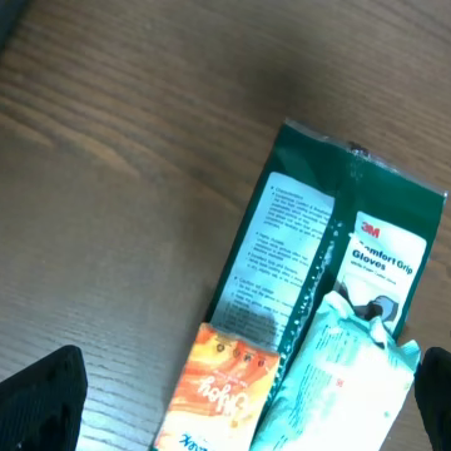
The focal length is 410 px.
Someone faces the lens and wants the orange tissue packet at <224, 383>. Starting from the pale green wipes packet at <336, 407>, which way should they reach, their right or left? right
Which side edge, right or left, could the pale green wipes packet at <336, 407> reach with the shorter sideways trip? right
